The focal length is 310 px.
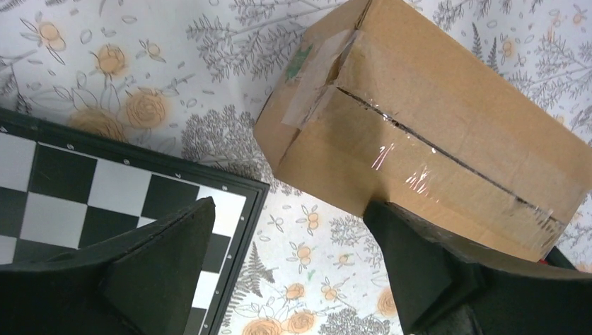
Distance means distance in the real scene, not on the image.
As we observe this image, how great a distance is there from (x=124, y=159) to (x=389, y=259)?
0.186 metres

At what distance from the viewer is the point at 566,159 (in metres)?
0.168

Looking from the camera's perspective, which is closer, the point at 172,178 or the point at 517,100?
the point at 517,100

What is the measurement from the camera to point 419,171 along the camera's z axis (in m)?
0.142

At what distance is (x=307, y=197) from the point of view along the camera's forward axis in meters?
0.275

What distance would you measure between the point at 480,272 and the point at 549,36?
32.9 cm

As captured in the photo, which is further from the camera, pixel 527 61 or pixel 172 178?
pixel 527 61

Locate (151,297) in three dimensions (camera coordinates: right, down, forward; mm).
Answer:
(-43, 39, 90)

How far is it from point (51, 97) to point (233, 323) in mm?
244

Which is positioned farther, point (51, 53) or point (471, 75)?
point (51, 53)

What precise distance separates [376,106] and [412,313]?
8.1 centimetres

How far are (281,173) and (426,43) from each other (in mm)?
85

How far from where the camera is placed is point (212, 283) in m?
0.254

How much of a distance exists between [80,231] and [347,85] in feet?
0.713

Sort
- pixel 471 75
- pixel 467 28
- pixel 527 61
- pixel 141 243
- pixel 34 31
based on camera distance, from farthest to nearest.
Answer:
pixel 527 61 → pixel 467 28 → pixel 34 31 → pixel 471 75 → pixel 141 243

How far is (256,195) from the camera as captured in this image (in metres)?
0.242

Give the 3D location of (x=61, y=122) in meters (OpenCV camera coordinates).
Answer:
(-0.168, -0.032, 0.217)

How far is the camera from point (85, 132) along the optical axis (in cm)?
20.4

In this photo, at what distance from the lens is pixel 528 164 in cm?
16.0

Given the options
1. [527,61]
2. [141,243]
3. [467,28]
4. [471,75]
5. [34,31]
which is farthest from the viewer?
[527,61]

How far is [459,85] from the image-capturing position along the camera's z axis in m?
0.139

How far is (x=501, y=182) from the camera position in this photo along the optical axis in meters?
0.157

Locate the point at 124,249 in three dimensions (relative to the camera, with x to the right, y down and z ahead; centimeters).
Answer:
(-4.8, 2.3, 8.4)
